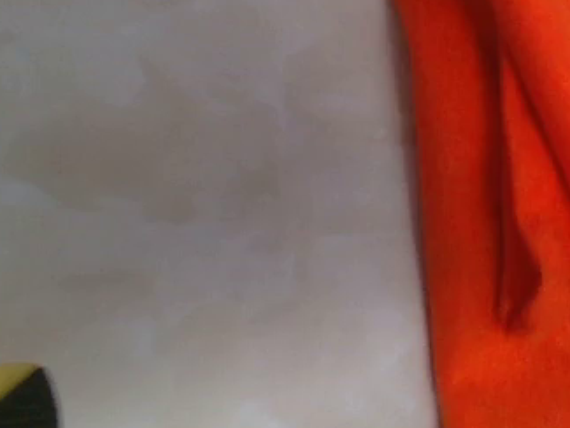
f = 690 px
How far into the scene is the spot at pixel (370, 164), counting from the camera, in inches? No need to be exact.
6
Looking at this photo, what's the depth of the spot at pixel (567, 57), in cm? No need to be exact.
14
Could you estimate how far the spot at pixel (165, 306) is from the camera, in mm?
130
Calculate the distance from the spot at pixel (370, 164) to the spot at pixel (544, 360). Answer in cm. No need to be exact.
6
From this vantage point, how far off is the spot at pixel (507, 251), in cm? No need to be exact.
14
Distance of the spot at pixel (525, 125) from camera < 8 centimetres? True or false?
False.
